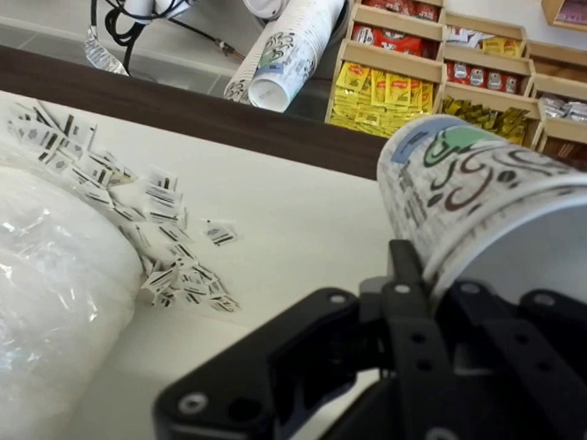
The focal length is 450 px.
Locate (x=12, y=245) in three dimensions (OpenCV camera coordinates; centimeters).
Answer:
(-23.1, 2.2, 39.0)

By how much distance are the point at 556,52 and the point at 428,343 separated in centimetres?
96.4

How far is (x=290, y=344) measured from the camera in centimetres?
10.2

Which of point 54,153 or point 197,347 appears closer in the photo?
point 54,153

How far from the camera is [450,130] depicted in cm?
18.4

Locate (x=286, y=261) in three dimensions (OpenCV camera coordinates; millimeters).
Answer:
(-7, 43, 458)

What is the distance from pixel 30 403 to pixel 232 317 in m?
0.241

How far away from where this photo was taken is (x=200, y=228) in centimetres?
45.0

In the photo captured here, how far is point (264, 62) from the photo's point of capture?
25.17 inches

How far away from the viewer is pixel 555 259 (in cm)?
17.4

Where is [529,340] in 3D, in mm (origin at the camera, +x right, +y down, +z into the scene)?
(51, 26, 93)

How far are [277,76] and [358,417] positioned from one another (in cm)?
59.1

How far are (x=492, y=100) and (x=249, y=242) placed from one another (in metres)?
0.449

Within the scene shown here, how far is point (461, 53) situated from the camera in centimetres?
76.3

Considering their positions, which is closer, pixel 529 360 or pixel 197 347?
pixel 529 360

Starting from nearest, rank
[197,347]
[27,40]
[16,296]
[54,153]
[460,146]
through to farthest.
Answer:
[460,146] < [16,296] < [54,153] < [197,347] < [27,40]

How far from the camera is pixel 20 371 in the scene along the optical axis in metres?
0.360

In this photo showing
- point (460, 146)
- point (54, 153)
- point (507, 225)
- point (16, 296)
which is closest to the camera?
point (507, 225)

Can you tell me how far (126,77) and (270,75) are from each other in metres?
0.251

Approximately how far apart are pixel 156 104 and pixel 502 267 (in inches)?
12.42

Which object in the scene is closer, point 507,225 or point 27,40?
point 507,225

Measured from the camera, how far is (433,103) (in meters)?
0.655

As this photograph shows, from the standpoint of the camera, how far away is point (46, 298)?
1.270 ft
